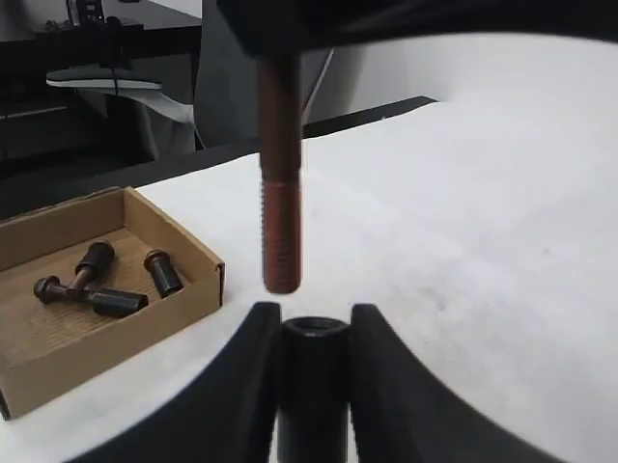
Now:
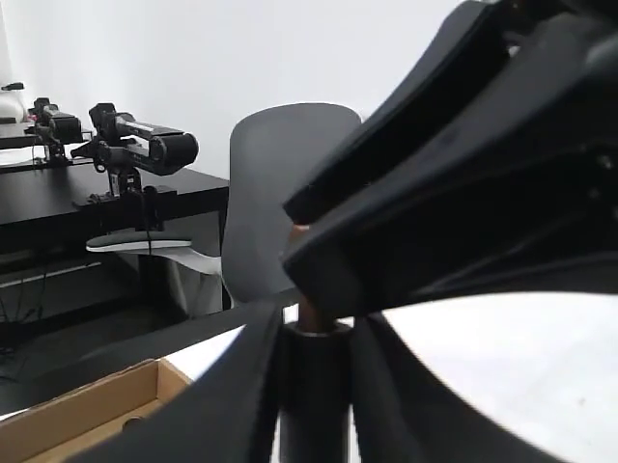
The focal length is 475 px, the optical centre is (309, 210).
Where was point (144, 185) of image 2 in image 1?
[106, 15]
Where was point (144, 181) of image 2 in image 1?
[106, 11]
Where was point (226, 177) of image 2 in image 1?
[198, 16]
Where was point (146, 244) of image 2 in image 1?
[111, 83]
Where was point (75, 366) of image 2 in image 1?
[37, 192]
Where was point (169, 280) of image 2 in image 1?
[140, 128]
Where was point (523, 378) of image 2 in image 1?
[493, 228]
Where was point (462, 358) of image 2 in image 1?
[435, 207]
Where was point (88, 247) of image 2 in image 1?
[48, 81]
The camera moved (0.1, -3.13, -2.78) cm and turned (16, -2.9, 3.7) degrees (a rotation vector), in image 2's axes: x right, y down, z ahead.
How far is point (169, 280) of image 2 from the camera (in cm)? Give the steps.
In image 1: (140, 128)
Lens distortion: small
With the camera's turn undone = (140, 128) rotated by (-16, 2.9, -3.7) degrees = (167, 272)
Shift in y = 272 − 280 = -8 px, too small to triangulate
Depth by eye ≈ 211.9 cm
